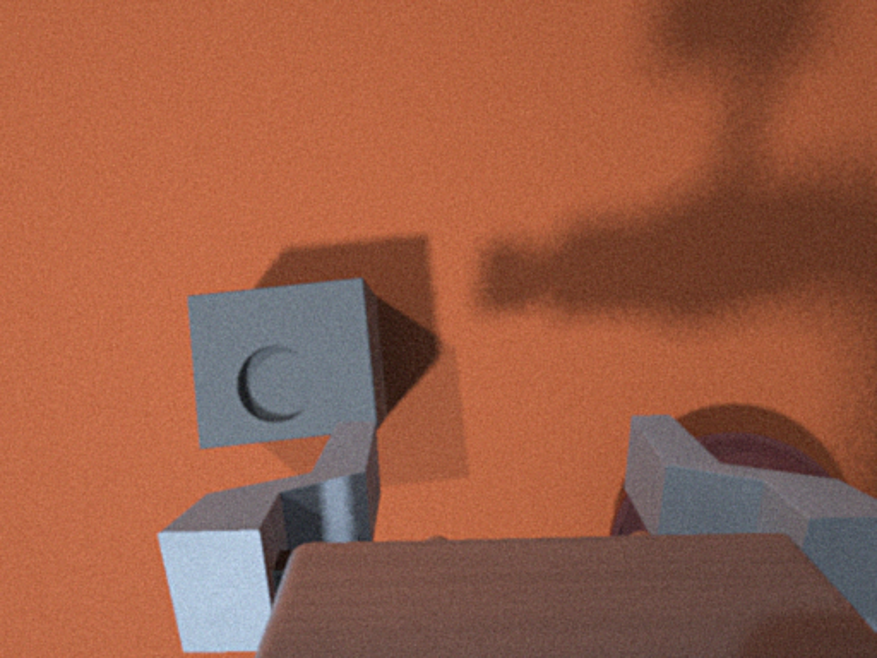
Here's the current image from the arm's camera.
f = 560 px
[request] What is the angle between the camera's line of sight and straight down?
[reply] 4 deg
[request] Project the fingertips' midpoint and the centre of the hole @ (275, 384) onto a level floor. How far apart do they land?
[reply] 7.7 centimetres
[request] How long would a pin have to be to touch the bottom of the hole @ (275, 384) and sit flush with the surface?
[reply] 0.5 centimetres
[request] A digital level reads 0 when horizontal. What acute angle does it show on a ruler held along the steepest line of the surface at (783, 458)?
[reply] 69 deg
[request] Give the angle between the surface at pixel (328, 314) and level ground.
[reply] 0 deg
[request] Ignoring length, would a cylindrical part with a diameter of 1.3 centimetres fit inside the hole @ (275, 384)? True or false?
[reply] true
